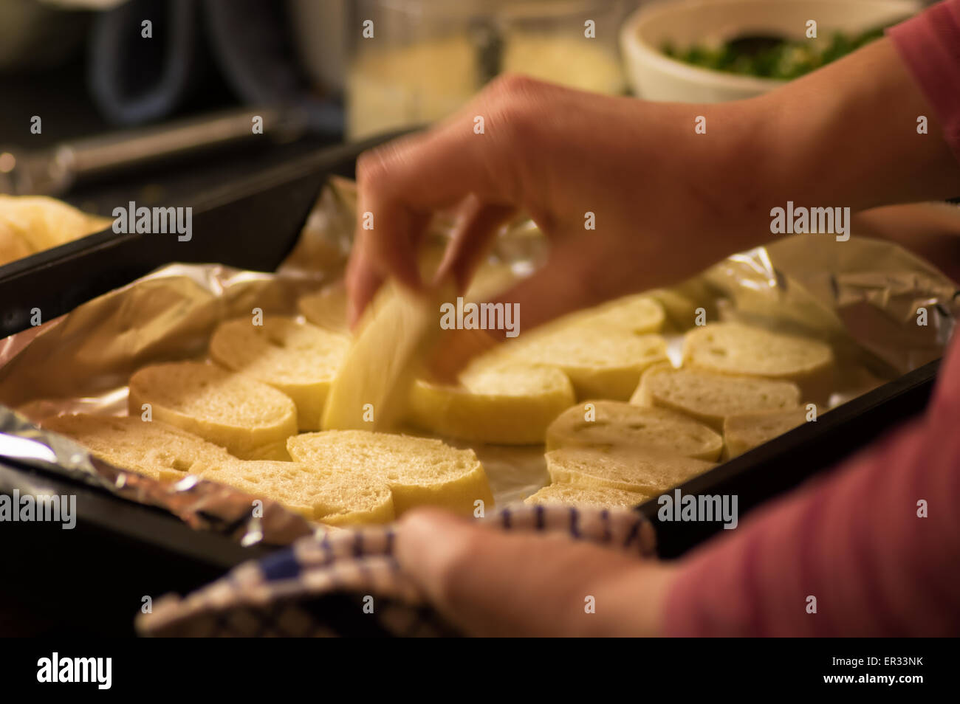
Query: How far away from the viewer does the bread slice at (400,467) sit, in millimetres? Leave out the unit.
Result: 539
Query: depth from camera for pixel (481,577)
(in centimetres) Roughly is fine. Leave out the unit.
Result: 36
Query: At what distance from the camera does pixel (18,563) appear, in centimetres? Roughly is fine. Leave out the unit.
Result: 44
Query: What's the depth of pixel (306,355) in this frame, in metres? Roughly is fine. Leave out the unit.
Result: 0.62
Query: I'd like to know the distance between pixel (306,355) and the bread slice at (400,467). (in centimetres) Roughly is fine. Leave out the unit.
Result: 10
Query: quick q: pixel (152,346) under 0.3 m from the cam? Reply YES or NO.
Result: NO.
